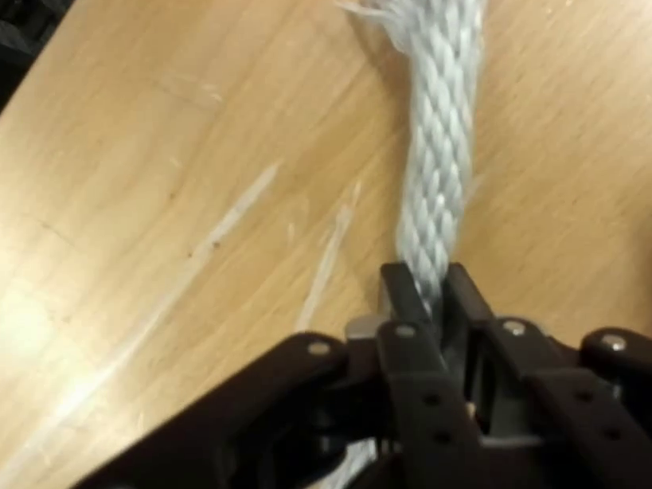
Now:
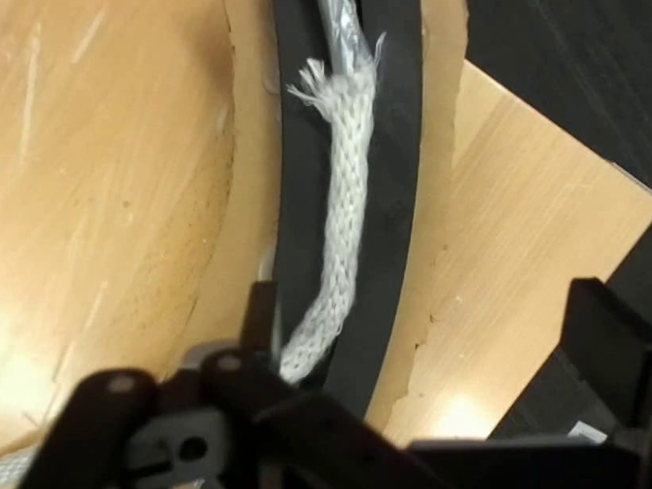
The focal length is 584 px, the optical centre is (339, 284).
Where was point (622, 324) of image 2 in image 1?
on the gripper
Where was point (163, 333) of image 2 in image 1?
out of view
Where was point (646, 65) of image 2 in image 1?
out of view
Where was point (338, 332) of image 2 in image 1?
out of view
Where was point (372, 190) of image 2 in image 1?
out of view
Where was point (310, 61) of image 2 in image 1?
out of view
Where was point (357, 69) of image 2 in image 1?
out of view
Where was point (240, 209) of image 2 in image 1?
out of view
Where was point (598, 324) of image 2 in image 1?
on the gripper
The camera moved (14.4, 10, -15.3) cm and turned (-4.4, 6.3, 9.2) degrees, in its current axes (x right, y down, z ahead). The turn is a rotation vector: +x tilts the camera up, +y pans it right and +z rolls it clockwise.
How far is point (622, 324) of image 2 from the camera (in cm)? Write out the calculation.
Match in image 1: it moves with the camera, so can't triangulate
Depth ≈ 13.9 cm
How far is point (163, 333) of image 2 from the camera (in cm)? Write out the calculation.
Match in image 1: out of view, so can't triangulate
Depth ≈ 36.3 cm
